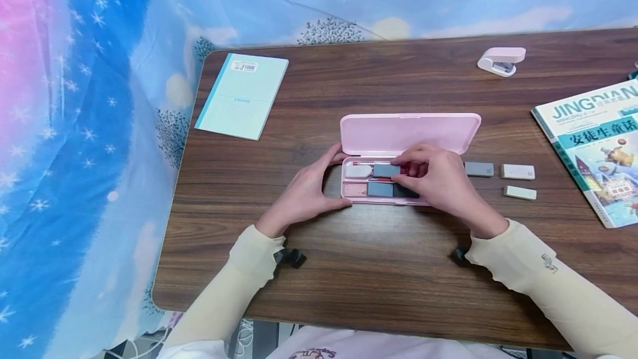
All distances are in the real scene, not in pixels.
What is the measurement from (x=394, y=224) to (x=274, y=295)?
241 mm

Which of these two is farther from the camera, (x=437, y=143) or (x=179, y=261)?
(x=179, y=261)

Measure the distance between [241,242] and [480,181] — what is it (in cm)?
40.4

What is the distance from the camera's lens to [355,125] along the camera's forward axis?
390 millimetres

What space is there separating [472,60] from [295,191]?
44.5 cm

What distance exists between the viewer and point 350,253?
0.419m

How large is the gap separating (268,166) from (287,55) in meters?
0.283

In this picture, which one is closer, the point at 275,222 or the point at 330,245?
the point at 275,222

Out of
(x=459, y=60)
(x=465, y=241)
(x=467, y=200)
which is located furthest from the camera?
(x=459, y=60)

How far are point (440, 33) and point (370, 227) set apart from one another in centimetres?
45.0

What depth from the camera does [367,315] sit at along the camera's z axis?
1.280ft

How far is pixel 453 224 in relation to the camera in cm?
40.9

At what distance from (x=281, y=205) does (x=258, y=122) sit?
223 millimetres

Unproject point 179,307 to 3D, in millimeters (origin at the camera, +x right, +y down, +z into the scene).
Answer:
(-248, 242, 431)

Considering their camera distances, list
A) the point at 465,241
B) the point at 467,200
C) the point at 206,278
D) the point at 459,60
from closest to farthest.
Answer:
the point at 467,200, the point at 465,241, the point at 206,278, the point at 459,60

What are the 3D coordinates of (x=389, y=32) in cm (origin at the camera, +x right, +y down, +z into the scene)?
(13.2, -33.5, 50.4)

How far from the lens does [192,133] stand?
0.513 metres

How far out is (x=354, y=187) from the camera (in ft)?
1.420

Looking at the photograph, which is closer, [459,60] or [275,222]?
[275,222]

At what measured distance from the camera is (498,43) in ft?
1.596

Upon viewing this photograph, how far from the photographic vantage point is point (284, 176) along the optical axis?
466 millimetres

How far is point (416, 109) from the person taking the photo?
1.552ft

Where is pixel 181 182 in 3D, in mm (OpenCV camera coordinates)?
(-279, 4, 490)
